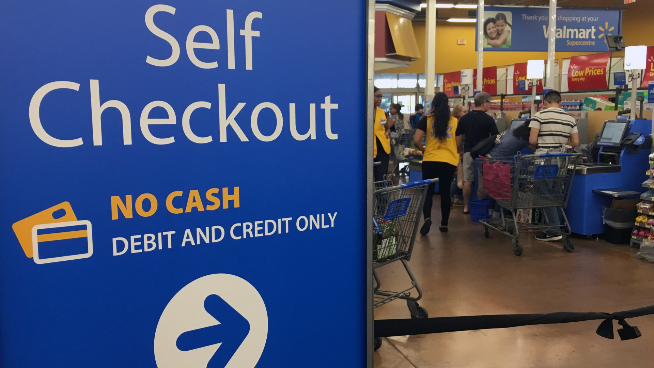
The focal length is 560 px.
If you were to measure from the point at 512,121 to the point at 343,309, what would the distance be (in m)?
6.64

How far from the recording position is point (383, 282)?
443 cm

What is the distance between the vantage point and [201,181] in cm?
139

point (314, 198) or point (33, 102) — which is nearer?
point (33, 102)

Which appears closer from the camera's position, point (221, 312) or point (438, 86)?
point (221, 312)

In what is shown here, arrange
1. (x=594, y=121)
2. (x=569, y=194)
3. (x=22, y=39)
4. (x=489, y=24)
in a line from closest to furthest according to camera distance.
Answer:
(x=22, y=39) → (x=569, y=194) → (x=594, y=121) → (x=489, y=24)

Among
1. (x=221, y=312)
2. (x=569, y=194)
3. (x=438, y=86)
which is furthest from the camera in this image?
(x=438, y=86)

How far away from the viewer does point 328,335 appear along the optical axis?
1617 millimetres

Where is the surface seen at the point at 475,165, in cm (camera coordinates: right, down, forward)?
(184, -23, 693)

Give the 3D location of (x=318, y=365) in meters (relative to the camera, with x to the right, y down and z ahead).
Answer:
(-0.02, 0.52, 1.60)

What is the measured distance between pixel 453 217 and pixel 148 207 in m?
6.25

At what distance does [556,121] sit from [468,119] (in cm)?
126

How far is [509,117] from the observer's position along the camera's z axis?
8711mm

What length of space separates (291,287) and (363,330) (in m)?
0.29

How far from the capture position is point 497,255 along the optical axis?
5.28m

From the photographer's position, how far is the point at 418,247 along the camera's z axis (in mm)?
5570

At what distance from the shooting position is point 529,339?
3.29 meters

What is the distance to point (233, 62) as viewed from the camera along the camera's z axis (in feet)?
4.56

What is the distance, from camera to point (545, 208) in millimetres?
5754

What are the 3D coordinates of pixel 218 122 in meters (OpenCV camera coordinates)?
(-0.27, -0.15, 1.39)

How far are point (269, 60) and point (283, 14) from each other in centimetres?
12

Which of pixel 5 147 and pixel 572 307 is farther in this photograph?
pixel 572 307

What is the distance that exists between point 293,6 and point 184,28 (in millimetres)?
288
